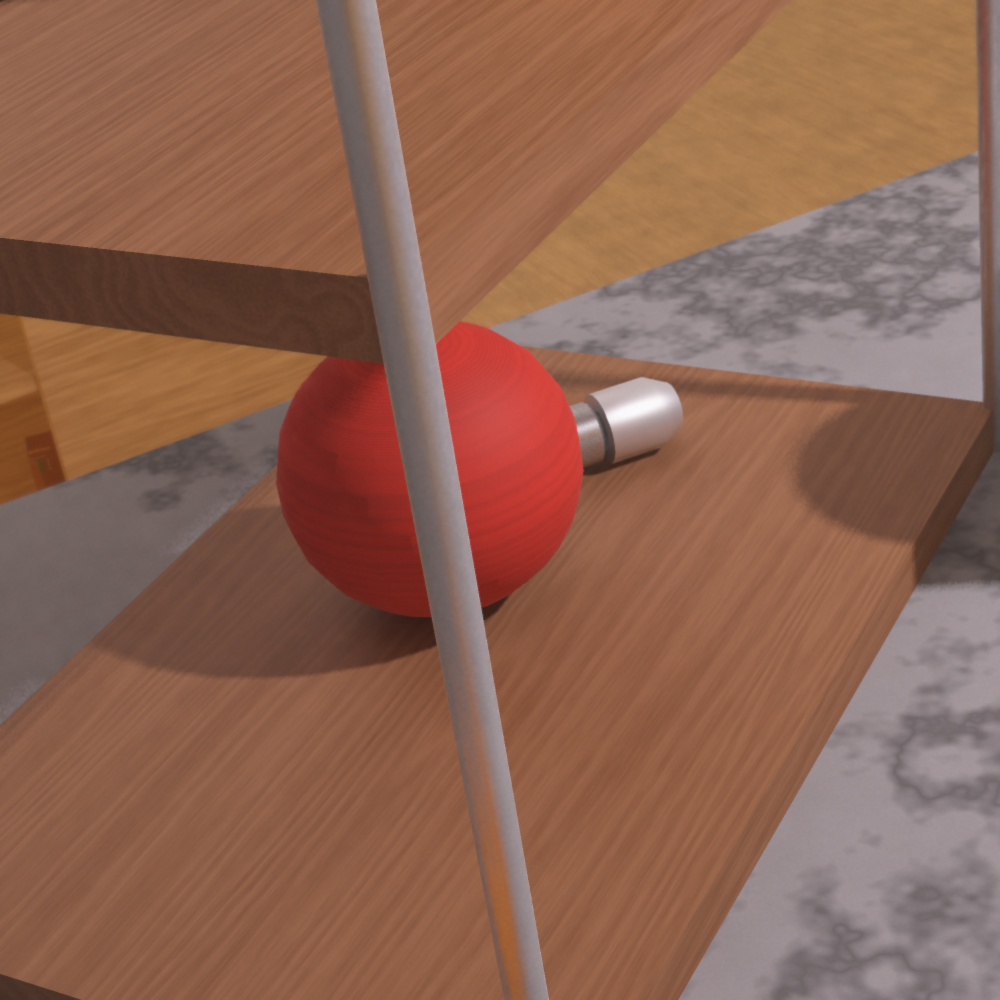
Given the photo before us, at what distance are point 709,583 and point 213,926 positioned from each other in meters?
0.168

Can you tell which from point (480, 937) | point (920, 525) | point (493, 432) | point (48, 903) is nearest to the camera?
point (480, 937)

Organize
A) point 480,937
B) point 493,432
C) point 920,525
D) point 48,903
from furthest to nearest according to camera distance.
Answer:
point 920,525
point 493,432
point 48,903
point 480,937

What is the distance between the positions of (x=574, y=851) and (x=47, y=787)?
0.459 ft

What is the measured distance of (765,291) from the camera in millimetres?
737

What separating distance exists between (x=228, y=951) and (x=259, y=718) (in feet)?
0.279

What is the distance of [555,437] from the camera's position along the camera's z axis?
538mm

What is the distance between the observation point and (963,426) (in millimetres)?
613

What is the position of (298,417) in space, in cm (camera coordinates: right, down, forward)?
(-5.2, -2.1, 54.1)

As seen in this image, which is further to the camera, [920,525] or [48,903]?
[920,525]

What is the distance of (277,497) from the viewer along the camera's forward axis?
0.633m

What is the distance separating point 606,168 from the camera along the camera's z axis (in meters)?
0.365

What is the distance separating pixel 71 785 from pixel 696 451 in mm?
211

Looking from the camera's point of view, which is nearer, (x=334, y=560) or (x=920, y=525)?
(x=334, y=560)

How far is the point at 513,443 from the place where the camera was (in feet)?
1.729

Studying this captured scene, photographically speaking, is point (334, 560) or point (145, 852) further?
point (334, 560)

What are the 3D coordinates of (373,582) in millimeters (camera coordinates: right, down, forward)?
(-33, 21, 537)

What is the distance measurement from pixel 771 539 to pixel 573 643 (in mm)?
68

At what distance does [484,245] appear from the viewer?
33.0cm

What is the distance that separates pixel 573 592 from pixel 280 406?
18.3cm

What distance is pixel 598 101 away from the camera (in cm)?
35.9

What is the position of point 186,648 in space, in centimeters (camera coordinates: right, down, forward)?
(-8.6, 4.1, 57.1)

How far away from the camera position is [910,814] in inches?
19.52
